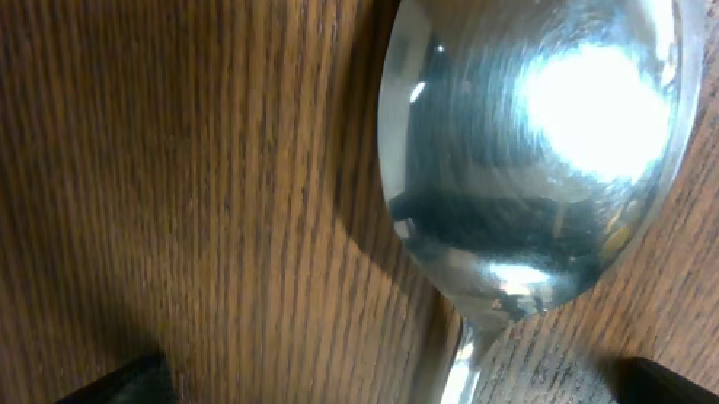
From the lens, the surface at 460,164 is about 65mm away.
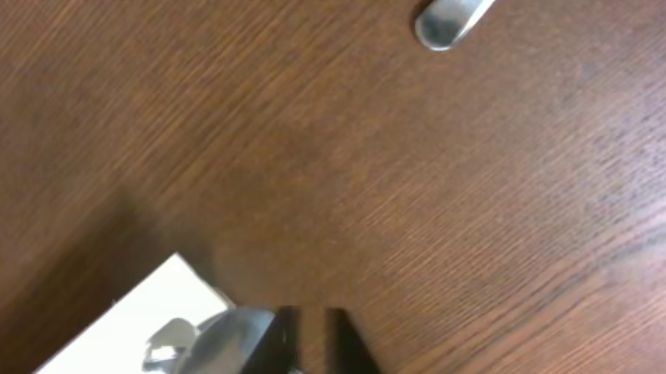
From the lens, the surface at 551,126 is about 209mm away.
